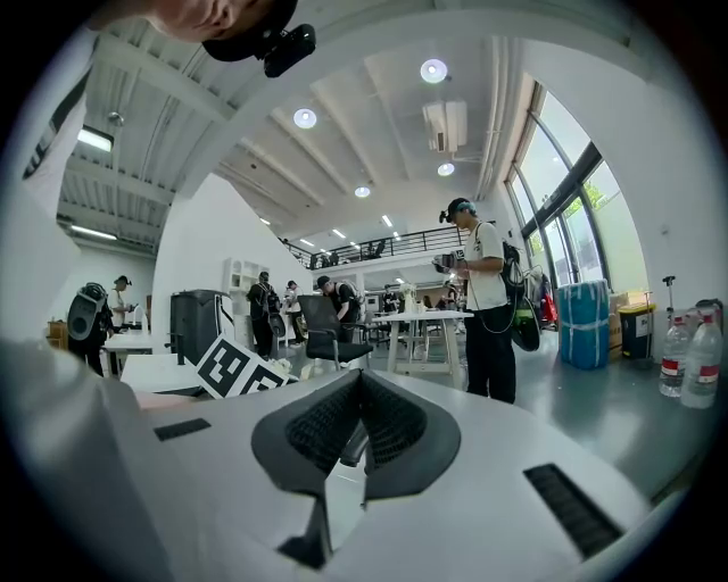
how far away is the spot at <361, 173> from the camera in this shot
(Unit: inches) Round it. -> about 216 inches
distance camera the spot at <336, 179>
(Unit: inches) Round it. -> about 215 inches
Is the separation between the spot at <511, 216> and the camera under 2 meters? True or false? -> false
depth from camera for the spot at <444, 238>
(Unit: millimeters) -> about 5302 millimeters
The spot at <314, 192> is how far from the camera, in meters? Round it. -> about 6.19 meters
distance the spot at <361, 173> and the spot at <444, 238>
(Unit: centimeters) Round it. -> about 370 centimeters
